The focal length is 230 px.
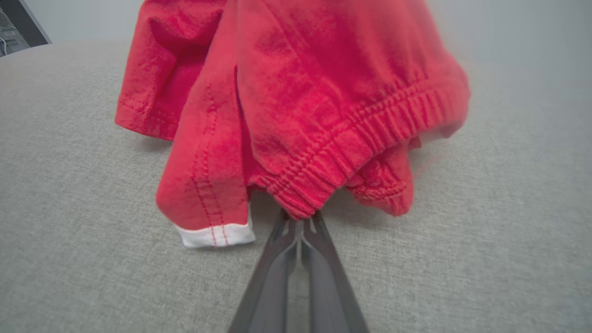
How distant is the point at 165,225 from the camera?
0.11 meters

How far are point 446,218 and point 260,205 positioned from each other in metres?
0.09

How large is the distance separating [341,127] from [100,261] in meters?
0.12

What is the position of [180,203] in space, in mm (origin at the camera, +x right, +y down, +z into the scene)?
(-41, 14, 81)

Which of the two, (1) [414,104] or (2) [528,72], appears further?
(2) [528,72]

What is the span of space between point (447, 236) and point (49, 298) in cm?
18.0

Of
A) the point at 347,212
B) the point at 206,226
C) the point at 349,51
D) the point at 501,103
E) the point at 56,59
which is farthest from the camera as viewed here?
the point at 56,59

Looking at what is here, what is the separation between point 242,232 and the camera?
87mm

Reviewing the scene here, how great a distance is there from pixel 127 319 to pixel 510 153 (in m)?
0.22

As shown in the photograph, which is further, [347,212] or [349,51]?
[347,212]

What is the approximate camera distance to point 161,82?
5.22 inches

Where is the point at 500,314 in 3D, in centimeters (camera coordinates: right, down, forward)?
(7.9, 5.7, 8.2)

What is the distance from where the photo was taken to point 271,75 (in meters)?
0.07

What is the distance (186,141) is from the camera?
0.258 ft

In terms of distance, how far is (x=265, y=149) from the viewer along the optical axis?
0.237 ft

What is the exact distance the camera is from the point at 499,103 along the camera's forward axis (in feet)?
0.58

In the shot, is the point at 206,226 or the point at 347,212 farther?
the point at 347,212

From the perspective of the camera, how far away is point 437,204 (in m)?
0.11

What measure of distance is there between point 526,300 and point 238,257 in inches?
4.67

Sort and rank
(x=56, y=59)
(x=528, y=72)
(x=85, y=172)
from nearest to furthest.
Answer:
(x=85, y=172), (x=528, y=72), (x=56, y=59)

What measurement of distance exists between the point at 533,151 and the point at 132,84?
0.808 ft

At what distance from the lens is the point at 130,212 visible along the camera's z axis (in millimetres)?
115

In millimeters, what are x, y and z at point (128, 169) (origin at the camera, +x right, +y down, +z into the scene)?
(-98, 3, 133)
